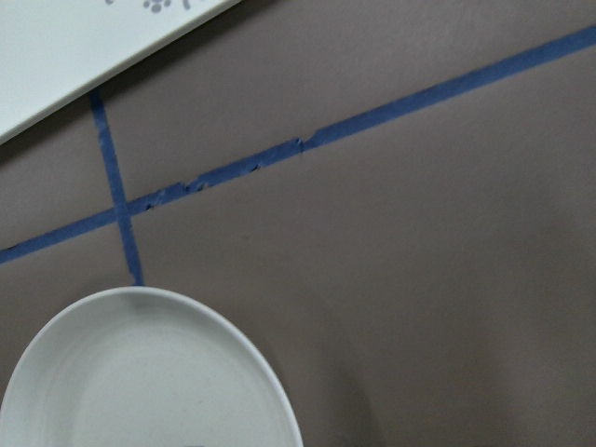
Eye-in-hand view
Depth-wise, which is further back, pixel [477, 304] or pixel [171, 98]?
Answer: pixel [171, 98]
Estimate the camera's range to pixel [400, 356]. A rough figure will do.
Answer: 24 centimeters
distance camera pixel [229, 155]
A rough figure will do.
Answer: 27 centimeters
What's the depth of pixel [52, 255] in this frame? A rough figure will do.
Answer: 30 centimeters
Length of the straight line joining pixel [229, 155] and pixel [477, 304]? A rough figure will do.
Answer: 17 centimeters
What depth does the camera see pixel [226, 168] at? A rough figure will do.
Answer: 27 centimeters
